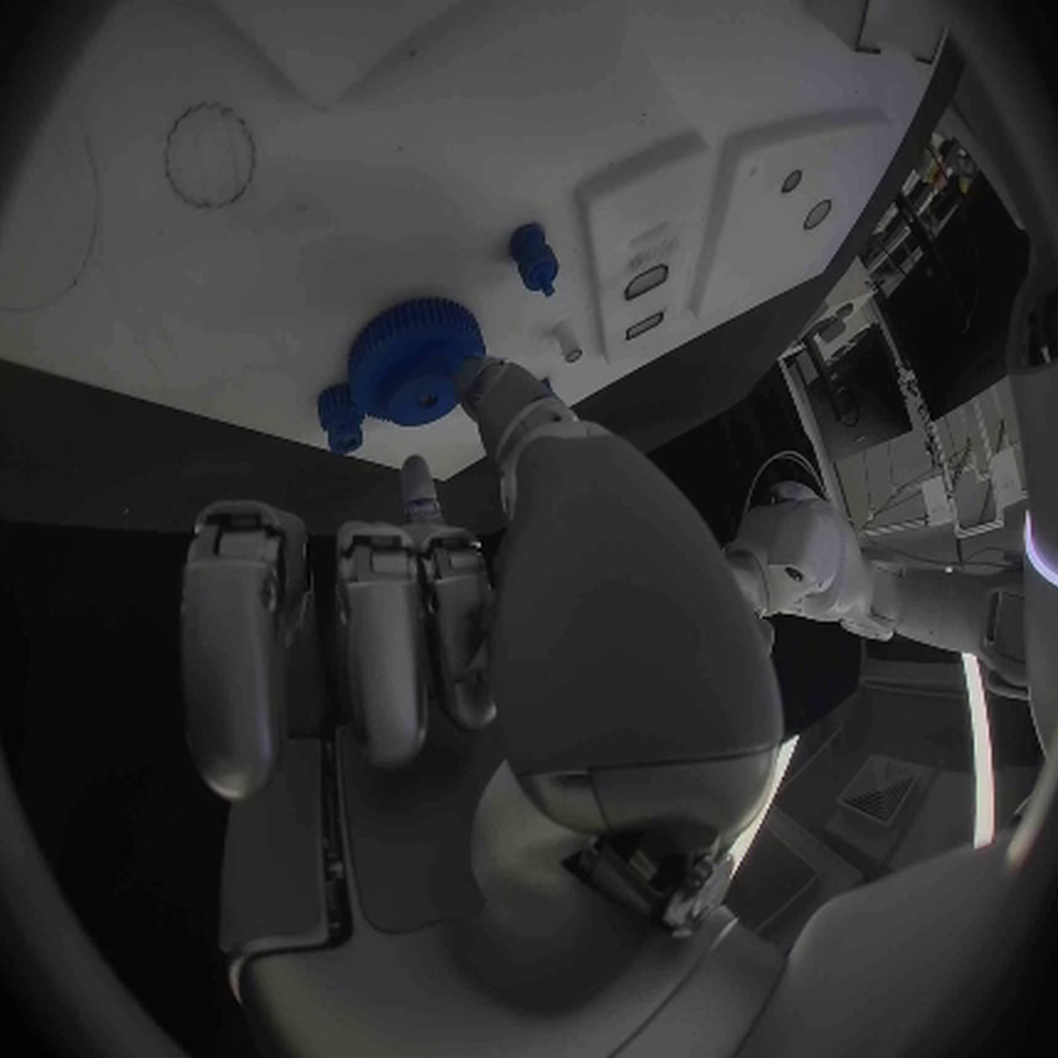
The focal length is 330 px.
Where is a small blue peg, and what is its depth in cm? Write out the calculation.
Position in the image: (531, 260)
Endpoints: (520, 228), (551, 295)
Span in the image = √((551 − 520)² + (295 − 228)²) = 74 px
Actual span ≈ 2.3 cm
Distance from the camera = focal length × actual span / span in the image = 330 × 2.3 / 74 = 10.3 cm
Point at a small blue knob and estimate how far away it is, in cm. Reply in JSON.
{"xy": [341, 418], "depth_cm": 13.3}
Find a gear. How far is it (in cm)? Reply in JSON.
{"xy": [415, 356], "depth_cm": 12.0}
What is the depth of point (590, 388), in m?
0.250
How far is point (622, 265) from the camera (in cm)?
12.5
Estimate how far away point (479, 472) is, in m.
0.319
